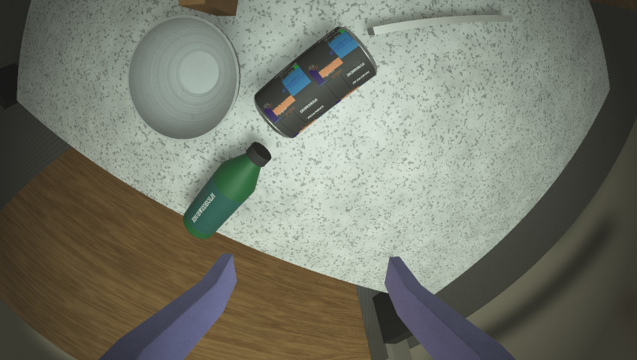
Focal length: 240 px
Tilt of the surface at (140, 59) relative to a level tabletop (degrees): 75
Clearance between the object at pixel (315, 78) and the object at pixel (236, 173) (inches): 1.5
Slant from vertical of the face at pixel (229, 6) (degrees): 0
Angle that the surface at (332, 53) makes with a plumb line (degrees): 60
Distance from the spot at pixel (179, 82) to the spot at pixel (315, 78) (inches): 7.0
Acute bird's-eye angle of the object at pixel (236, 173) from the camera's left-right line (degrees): 44
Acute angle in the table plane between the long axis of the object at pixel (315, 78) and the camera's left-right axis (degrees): 39
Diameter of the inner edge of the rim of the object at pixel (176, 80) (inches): 5.1
